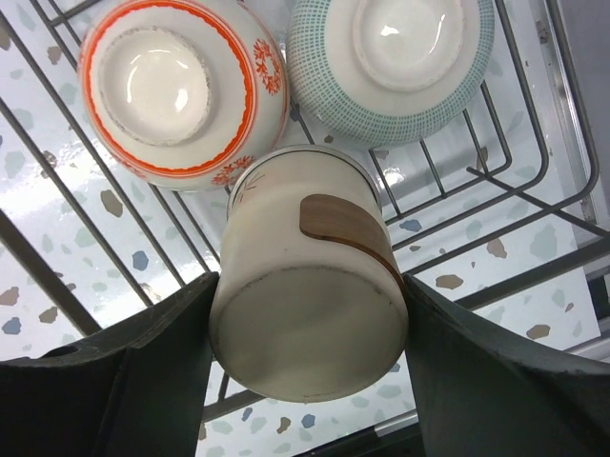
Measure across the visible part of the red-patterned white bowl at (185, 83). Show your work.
Physical span: about 10.0 cm
Opposite edges: (84, 94), (288, 94)
Span in pixels = 288 - 84 = 204 px
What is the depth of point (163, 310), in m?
0.10
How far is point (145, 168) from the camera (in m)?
0.19
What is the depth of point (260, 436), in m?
0.33
